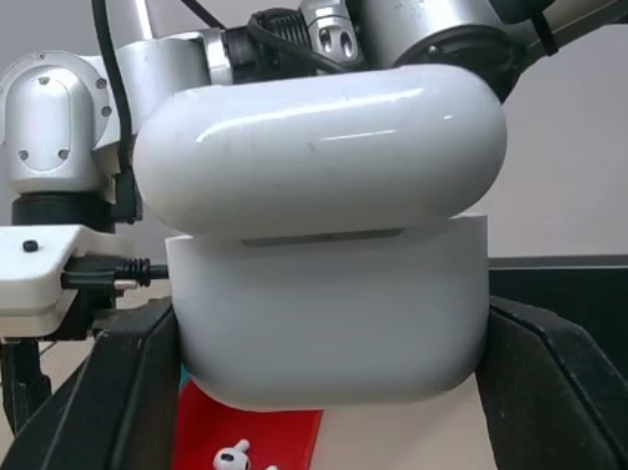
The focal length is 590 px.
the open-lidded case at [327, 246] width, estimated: 2 inches
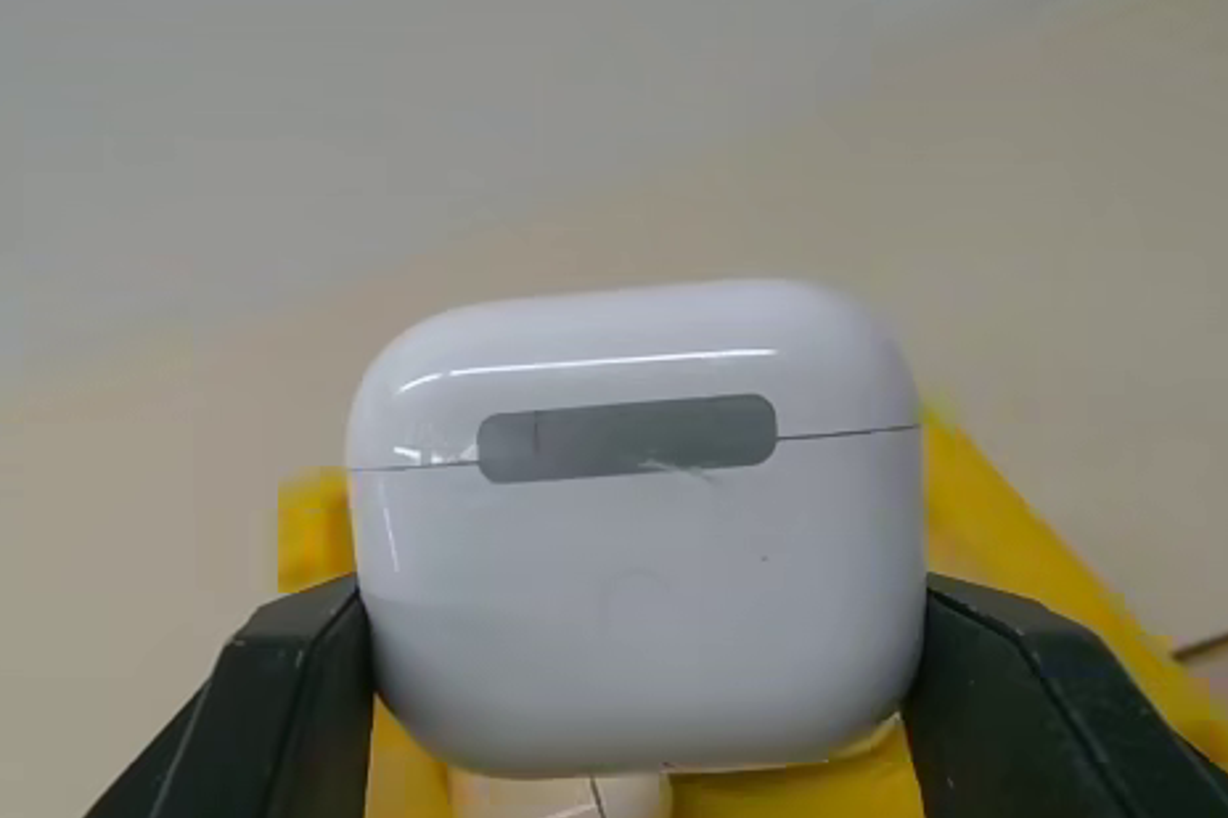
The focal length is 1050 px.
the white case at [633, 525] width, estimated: 2 inches
